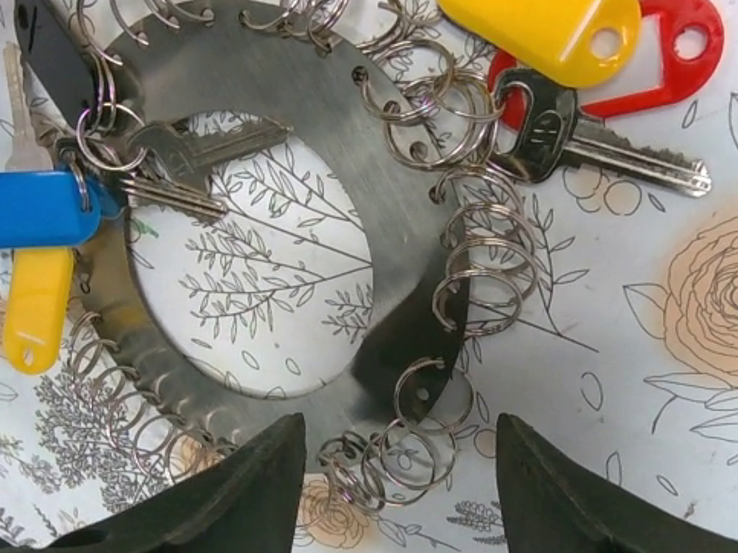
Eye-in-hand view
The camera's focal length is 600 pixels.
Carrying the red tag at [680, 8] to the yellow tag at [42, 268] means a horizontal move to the left in the frame.
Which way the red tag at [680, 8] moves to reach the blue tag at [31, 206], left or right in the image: left.
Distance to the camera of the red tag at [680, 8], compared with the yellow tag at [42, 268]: closer.
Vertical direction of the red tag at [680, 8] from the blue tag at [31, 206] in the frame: up
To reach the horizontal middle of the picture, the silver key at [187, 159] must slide right.
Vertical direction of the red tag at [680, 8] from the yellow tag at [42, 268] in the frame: up
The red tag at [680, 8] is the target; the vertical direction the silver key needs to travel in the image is up.
